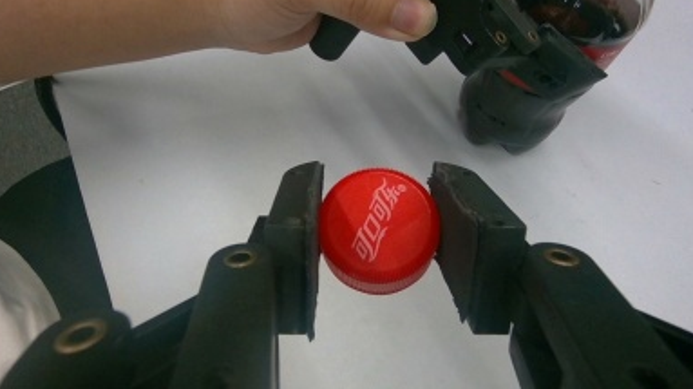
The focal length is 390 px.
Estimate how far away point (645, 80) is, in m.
0.277
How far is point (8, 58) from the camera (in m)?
0.209
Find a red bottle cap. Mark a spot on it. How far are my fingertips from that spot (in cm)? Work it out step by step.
Where the fingertips would meet: at (372, 194), depth ≈ 11.2 cm
Red bottle cap: at (379, 227), depth ≈ 8.7 cm
Forward = object depth − fingertip depth = 8.7 − 11.2 = -2.5 cm
Right of the fingertips ≈ -0.1 cm
Down from the fingertips ≈ 0.6 cm
Distance = √(forward² + right² + down²) = √((-2.5)² + (-0.1)² + 0.6²) = 2.6 cm
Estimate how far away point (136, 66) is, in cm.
30.9
